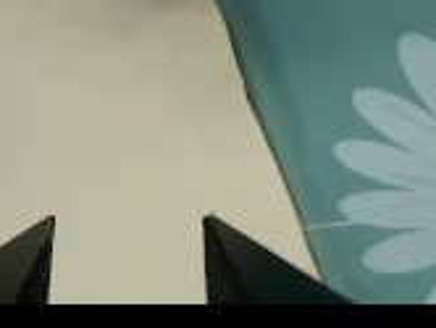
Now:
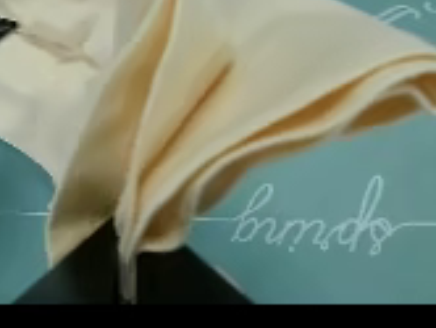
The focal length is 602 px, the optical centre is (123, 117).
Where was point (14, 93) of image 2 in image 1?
out of view
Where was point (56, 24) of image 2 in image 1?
out of view
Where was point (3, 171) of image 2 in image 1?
out of view
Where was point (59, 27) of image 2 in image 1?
out of view
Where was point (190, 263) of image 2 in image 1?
on the gripper
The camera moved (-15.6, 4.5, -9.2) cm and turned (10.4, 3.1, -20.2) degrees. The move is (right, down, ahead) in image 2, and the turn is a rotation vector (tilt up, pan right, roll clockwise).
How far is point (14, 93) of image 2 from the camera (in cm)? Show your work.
In image 1: out of view, so can't triangulate
Depth by eye ≈ 44.5 cm
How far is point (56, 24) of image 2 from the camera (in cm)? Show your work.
In image 1: out of view, so can't triangulate
Depth by eye ≈ 42.6 cm
